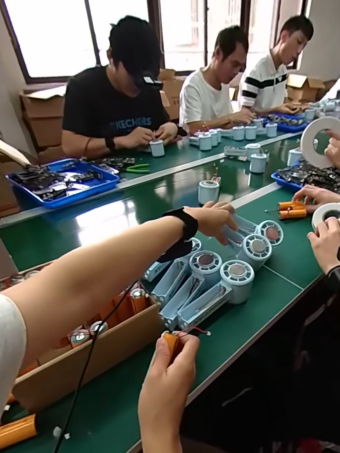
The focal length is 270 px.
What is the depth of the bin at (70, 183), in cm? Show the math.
Endpoints: (7, 176), (119, 180)
True size ~ 36.1 cm
Size in pixels = sqrt((119 - 7)**2 + (180 - 176)**2) = 112 px
Depth = focal length * true size / size in pixels = 270 * 36.1 / 112 = 87.0 cm
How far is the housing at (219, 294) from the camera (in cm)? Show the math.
Endpoints: (247, 262), (183, 330)
True size ~ 15.4 cm
Size in pixels = sqrt((247 - 183)**2 + (330 - 262)**2) = 93 px
Depth = focal length * true size / size in pixels = 270 * 15.4 / 93 = 44.7 cm
